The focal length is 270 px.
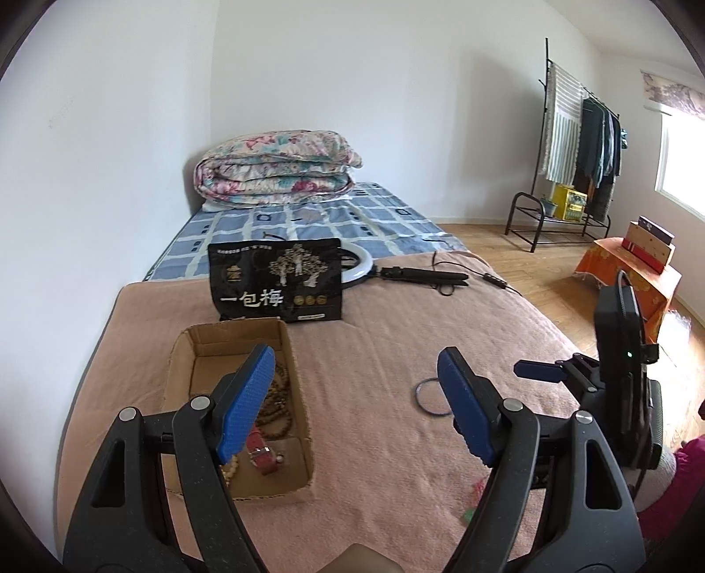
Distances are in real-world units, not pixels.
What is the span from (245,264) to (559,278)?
1.756 m

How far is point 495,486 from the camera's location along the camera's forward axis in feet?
0.147

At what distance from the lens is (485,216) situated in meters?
2.069

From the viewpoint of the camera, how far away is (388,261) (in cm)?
69.2

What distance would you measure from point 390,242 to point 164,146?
0.863 meters

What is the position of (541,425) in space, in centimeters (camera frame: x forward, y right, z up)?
(6.6, 6.4, -5.0)

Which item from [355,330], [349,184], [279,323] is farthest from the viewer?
[349,184]

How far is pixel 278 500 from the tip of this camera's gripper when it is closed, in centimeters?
20.0

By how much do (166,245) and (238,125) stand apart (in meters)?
0.924

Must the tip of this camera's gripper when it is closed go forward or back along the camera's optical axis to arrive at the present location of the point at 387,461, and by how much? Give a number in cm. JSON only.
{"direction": "forward", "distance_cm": 13.9}

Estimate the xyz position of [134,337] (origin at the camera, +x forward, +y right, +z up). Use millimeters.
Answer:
(387, -420, -115)

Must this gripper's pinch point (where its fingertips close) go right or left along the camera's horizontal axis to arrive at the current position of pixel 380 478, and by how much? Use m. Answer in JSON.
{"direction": "right", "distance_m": 0.032}

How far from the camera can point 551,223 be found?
2084 mm

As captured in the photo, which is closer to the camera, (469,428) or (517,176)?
(469,428)

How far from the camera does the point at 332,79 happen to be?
4.238 feet

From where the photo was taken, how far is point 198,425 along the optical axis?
6.5 centimetres

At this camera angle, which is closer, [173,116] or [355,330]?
[355,330]

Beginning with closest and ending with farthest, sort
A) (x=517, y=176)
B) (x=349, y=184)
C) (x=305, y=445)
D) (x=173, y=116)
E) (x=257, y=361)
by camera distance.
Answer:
(x=257, y=361), (x=305, y=445), (x=173, y=116), (x=349, y=184), (x=517, y=176)

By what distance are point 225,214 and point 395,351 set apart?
93.7 cm

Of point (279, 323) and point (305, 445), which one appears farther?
point (279, 323)

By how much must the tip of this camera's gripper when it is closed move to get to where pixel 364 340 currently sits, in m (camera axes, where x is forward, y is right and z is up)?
(0.325, 0.018, -0.071)

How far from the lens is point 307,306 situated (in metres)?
0.467

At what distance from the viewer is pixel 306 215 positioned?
3.378 feet

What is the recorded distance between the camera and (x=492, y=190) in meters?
1.953

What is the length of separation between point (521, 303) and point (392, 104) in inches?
57.69

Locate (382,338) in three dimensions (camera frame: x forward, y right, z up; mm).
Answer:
(460, 50, -105)

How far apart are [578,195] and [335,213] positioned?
2072 mm
